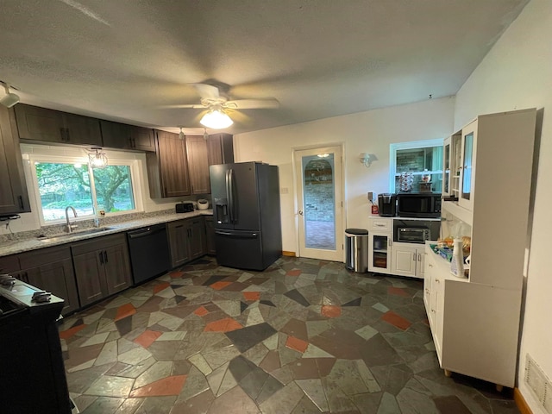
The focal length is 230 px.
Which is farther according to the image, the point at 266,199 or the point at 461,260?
the point at 266,199

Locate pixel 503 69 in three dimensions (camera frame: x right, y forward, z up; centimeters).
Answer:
(174, 174, 105)

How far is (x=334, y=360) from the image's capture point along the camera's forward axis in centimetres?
192

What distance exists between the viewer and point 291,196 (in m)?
4.32

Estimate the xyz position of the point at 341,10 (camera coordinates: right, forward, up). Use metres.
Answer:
(0.40, 1.37, 1.18)

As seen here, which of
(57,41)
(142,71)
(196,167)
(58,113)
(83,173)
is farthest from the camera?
(196,167)

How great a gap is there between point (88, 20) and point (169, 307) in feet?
9.27

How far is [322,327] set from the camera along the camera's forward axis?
7.68 ft

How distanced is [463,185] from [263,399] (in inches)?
85.3

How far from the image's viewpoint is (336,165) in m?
3.89

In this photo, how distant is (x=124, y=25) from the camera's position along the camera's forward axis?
1393mm

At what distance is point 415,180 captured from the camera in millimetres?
3473

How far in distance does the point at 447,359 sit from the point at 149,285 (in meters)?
3.71

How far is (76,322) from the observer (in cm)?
264

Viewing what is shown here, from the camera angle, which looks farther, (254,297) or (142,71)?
(254,297)

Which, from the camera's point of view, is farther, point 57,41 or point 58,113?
point 58,113

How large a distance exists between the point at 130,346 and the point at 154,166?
299cm

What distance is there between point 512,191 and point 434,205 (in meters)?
1.71

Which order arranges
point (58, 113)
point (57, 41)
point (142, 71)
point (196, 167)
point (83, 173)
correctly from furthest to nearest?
point (196, 167) → point (83, 173) → point (58, 113) → point (142, 71) → point (57, 41)

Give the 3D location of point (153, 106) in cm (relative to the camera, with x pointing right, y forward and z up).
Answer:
(-152, 283, 125)

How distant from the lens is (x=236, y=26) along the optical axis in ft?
4.79

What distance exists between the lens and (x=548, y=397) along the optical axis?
122cm

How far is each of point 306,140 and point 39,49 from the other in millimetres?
3298
